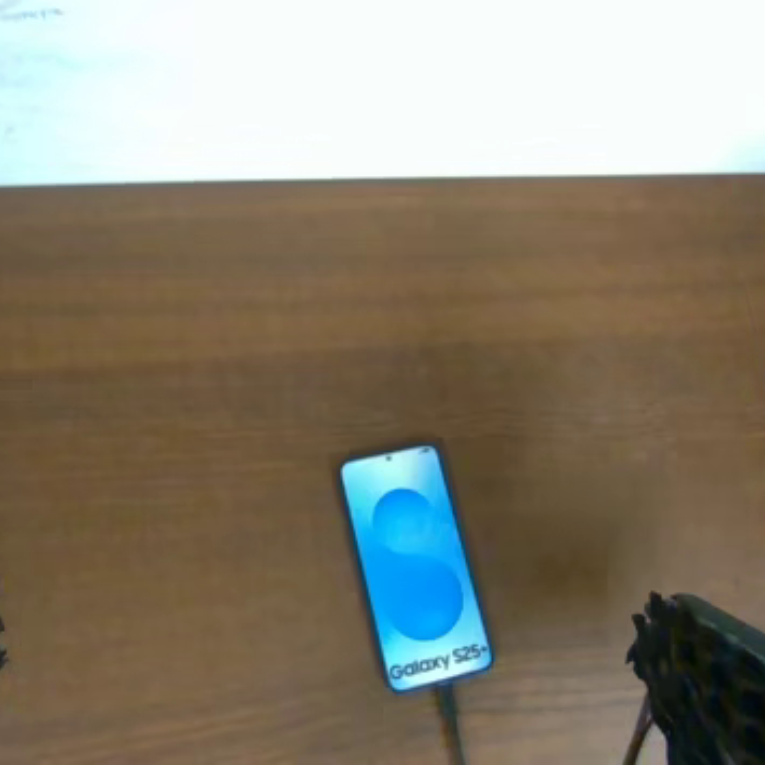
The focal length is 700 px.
From the camera, how far is the phone? Answer in cm. Digits only. Answer: 48.8
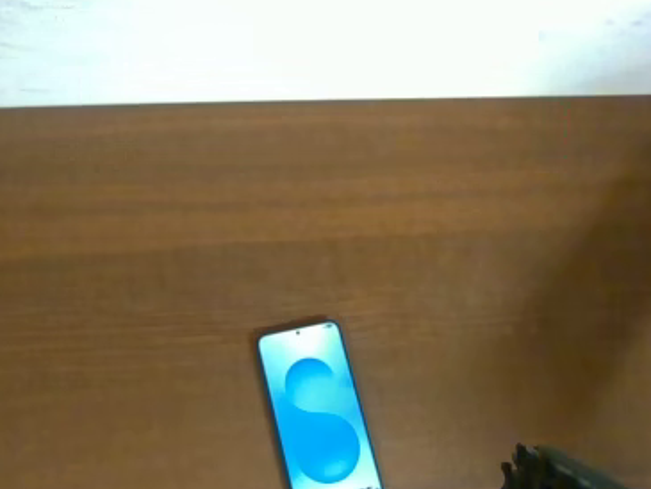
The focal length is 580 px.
From the camera, how far is the phone? Answer in cm. Digits only. Answer: 48.6
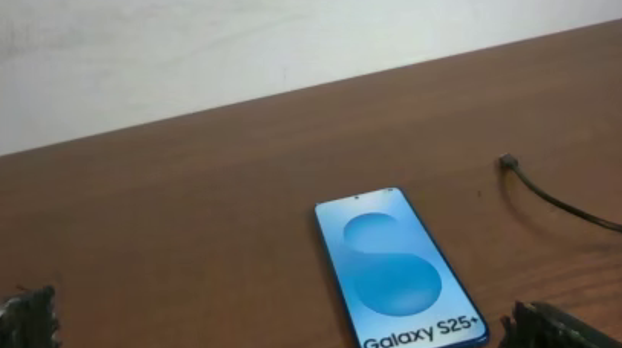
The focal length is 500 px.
From the camera, how far is the phone? Answer in cm. Digits only. Answer: 30.1
